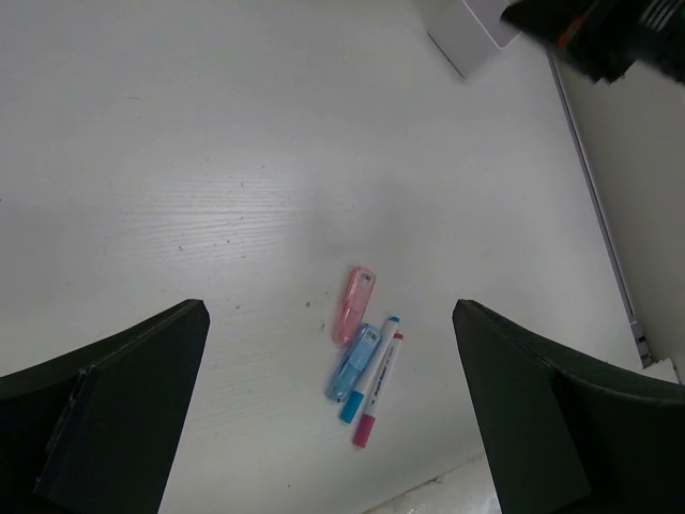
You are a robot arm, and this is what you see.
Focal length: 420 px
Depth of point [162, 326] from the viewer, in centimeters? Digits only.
11.8

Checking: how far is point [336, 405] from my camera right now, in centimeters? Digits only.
40.5

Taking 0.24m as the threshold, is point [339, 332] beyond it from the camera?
yes

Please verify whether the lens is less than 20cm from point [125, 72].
no

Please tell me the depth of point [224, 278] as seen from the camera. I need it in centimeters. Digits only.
38.2

